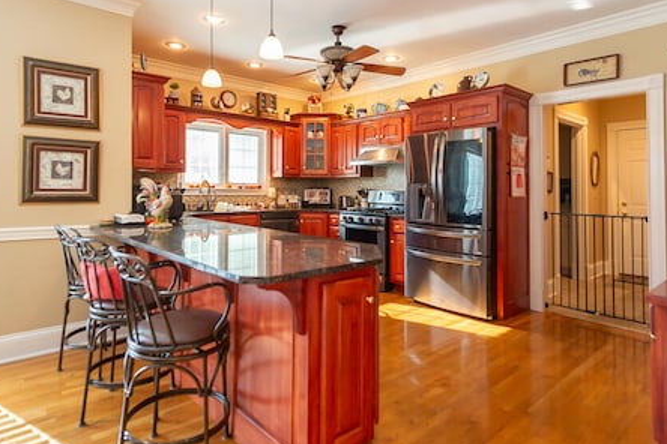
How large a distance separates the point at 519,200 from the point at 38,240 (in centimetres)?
430

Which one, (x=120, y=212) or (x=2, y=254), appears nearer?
(x=2, y=254)

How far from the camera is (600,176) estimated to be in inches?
260

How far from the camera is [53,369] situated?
293 centimetres

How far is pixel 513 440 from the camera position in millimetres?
2155

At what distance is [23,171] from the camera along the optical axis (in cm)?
316

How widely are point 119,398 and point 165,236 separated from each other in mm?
983

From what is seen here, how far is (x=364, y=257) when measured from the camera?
186 centimetres

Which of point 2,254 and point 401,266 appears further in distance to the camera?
point 401,266

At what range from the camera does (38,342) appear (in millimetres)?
3221

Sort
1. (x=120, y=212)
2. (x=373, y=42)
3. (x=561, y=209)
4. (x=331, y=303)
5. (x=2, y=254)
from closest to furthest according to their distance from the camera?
(x=331, y=303) → (x=2, y=254) → (x=120, y=212) → (x=373, y=42) → (x=561, y=209)

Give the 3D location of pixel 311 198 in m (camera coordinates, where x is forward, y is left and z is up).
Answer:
(6.84, 0.35, 0.34)

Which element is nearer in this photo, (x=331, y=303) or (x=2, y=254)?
(x=331, y=303)

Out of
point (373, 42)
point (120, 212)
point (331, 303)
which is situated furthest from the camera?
point (373, 42)

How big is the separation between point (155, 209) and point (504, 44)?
394 centimetres

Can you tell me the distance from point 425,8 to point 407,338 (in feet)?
9.35

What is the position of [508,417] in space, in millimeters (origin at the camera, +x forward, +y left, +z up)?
(2382, -929, -1050)

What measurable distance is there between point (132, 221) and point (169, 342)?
77.3 inches

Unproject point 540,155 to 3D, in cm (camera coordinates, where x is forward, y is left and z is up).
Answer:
(467, -208, 67)

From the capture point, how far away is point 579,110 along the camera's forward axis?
6085mm

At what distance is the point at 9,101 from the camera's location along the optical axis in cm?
311

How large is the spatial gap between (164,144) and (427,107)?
9.62 ft

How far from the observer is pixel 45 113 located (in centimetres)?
326
